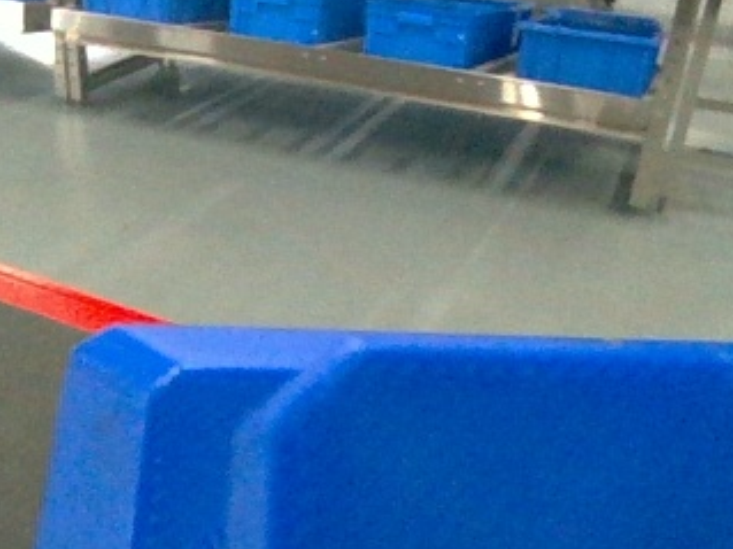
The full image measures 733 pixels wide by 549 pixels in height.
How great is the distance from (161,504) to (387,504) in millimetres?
18

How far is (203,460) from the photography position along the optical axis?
0.246 ft

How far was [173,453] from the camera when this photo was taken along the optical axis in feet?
0.243

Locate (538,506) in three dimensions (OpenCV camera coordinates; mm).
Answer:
(13, 18, 72)

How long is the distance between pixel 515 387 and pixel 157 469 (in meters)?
0.029

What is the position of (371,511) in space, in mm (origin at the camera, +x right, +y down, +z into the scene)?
(0, 17, 66)

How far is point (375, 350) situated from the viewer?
0.229 feet

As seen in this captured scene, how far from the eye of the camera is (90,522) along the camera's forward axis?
7.7cm

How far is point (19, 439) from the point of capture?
0.432m

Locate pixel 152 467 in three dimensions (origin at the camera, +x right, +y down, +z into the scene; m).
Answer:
(-0.017, 0.016, 0.073)

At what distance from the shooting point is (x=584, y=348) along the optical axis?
0.251 feet

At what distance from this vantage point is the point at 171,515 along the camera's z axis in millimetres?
71

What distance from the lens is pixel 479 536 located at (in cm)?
7.0

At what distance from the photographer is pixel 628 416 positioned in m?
0.074
